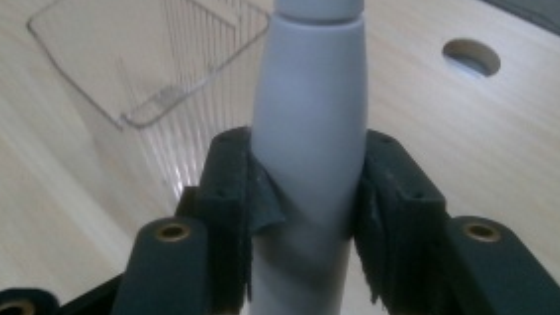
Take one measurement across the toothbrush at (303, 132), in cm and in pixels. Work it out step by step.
Real span ≈ 2.3 cm
Endpoints: (252, 132), (365, 133)
Span in the image = sqrt((365 - 252)^2 + (133 - 132)^2) = 113 px
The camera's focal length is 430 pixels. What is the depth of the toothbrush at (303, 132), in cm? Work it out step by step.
Depth = focal length * real span / span in the image = 430 * 2.3 / 113 = 8.8 cm
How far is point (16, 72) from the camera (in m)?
0.360
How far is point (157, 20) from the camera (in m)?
0.299
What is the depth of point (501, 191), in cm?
29.9
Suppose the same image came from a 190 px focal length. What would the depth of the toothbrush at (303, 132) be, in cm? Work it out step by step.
Depth = focal length * real span / span in the image = 190 * 2.3 / 113 = 3.9 cm
